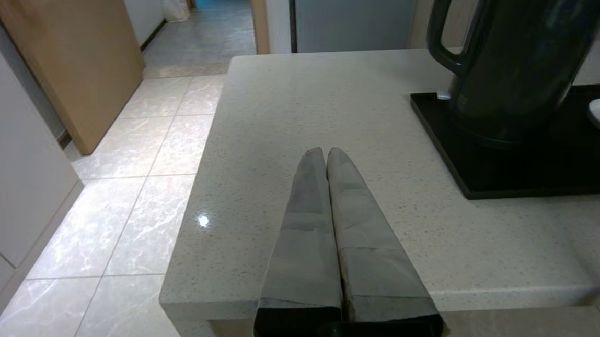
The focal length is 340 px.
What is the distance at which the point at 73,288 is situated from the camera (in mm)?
1282

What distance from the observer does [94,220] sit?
60.19 inches

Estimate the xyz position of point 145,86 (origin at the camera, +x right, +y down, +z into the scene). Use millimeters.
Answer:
(-1180, -628, 2586)

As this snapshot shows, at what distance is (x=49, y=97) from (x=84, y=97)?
0.239 metres

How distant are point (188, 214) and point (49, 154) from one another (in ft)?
4.746

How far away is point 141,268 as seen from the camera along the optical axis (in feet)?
4.375

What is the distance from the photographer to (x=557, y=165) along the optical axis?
45.3 cm

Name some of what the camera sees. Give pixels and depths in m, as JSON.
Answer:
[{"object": "kettle", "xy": [512, 59], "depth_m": 0.420}]

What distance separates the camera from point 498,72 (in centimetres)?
43.6

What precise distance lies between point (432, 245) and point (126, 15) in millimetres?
2828

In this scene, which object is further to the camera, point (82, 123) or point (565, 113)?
point (82, 123)

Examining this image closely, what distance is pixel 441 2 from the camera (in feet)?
1.442

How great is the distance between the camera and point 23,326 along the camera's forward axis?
3.861 feet

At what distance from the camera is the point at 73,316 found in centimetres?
119.4

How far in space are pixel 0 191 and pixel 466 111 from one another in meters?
1.565

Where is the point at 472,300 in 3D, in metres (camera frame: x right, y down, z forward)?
(0.172, 0.131, 0.337)

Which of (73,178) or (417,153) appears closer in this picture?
(417,153)

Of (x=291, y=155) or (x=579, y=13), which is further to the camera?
(x=291, y=155)
